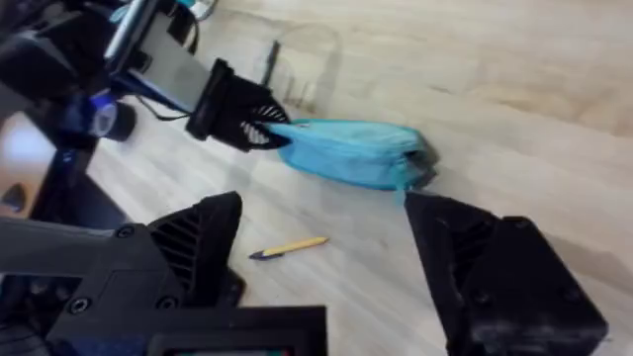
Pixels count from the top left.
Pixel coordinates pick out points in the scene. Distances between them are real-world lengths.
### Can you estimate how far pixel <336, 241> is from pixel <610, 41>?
38.1 centimetres

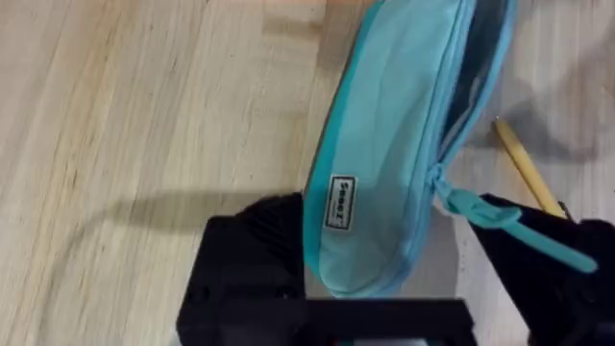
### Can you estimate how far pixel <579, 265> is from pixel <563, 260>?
0.5 centimetres

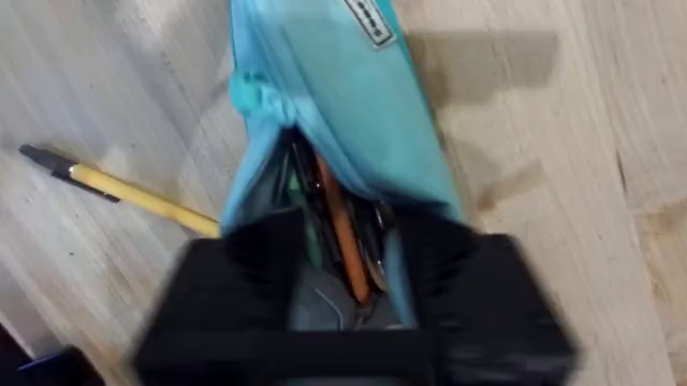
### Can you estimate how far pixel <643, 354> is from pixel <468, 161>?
20.5 centimetres

